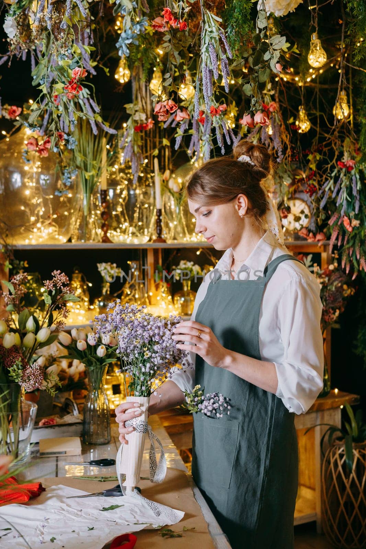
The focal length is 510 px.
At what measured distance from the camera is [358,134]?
9.76 ft

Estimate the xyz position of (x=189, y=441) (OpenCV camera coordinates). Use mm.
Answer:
(31, 806, 2471)

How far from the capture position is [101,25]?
2.49 metres

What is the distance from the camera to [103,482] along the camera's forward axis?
1.39 meters

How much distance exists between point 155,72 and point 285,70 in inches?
32.3

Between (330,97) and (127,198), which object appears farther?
(330,97)

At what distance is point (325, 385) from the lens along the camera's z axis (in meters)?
2.79

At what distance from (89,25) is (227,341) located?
3.56ft

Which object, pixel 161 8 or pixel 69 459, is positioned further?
pixel 161 8

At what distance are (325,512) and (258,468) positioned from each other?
165 centimetres

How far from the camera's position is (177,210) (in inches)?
104

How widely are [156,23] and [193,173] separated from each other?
45 centimetres

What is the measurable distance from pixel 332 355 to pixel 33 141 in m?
2.42

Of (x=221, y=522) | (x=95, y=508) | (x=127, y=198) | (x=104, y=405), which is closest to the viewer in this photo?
(x=95, y=508)

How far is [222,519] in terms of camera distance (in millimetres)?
1463

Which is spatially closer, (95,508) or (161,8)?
(95,508)

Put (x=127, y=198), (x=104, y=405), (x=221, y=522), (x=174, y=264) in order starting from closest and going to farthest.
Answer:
(x=221, y=522) → (x=104, y=405) → (x=127, y=198) → (x=174, y=264)

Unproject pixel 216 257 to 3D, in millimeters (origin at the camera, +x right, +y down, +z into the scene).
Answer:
(202, -104, 3057)

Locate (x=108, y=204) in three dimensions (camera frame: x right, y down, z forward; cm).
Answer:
(-36, -34, 248)

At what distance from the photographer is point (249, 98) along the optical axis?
2955 millimetres

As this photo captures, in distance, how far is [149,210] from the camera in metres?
2.57

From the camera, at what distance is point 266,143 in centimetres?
221

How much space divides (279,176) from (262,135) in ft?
2.14
